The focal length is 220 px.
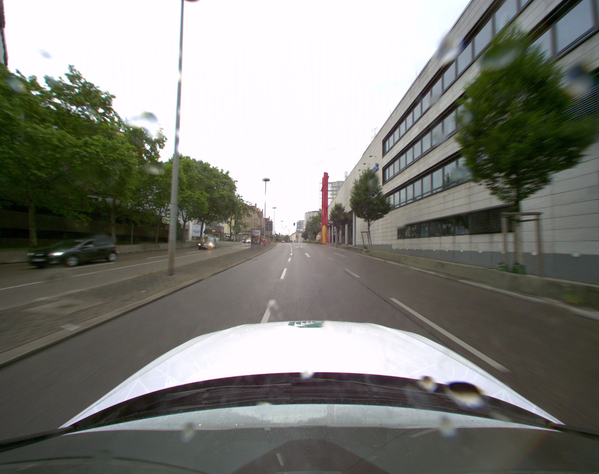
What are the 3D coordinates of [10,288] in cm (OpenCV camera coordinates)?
(-880, 156, 673)

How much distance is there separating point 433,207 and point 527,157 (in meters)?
12.7

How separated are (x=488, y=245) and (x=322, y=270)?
9.96m

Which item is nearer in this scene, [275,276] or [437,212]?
[275,276]

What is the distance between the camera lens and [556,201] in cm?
945

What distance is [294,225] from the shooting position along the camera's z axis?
7214 centimetres

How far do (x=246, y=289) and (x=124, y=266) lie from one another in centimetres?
952

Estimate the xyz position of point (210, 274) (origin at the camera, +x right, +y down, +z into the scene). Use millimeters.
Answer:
(-3855, 1568, 9287)

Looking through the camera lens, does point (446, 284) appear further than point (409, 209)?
No

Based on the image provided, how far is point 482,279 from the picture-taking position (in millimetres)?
7076

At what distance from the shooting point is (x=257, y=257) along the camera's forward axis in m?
18.7

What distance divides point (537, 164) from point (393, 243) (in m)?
20.0

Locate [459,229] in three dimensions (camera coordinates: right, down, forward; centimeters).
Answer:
(1209, -49, 1733)

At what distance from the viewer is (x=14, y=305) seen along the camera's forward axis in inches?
173

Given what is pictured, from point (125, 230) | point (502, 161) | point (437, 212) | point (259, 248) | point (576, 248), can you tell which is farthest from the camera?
point (125, 230)

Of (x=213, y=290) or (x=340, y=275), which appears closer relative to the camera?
(x=213, y=290)

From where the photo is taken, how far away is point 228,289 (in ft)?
21.9

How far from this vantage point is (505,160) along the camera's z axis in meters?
6.43

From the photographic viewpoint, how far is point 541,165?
6155mm

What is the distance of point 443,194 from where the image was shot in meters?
16.9

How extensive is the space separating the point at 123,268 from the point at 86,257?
4.23m

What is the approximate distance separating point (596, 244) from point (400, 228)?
1652 centimetres

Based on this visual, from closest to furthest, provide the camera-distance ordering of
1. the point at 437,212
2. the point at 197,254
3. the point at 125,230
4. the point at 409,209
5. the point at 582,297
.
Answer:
the point at 582,297, the point at 437,212, the point at 197,254, the point at 409,209, the point at 125,230
